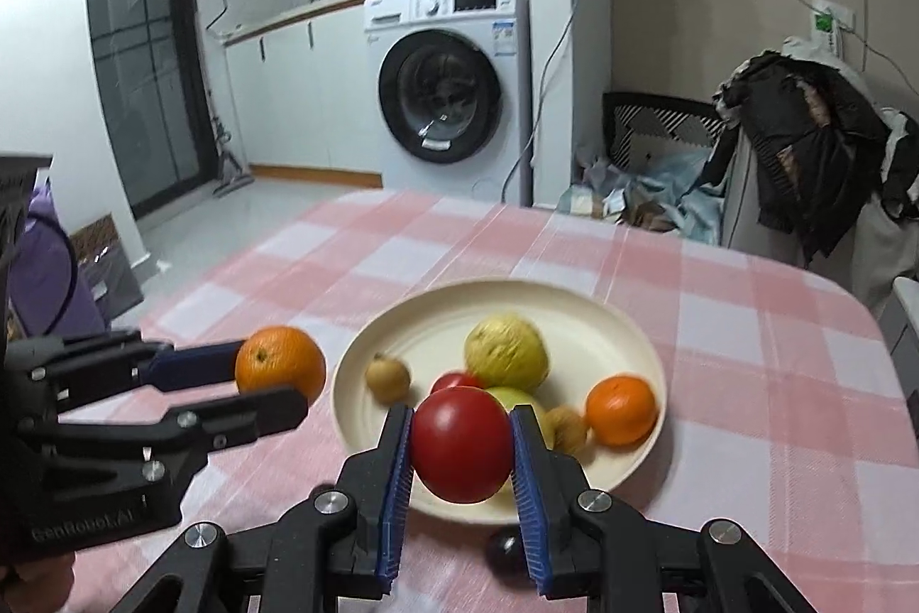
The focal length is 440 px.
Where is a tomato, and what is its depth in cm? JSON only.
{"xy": [460, 430], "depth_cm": 10.2}
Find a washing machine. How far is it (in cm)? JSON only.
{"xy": [448, 48], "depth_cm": 124.6}
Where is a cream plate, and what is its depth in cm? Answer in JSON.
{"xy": [595, 343], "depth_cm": 28.5}
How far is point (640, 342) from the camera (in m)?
0.257
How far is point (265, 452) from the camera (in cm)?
24.0
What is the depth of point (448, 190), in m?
1.571
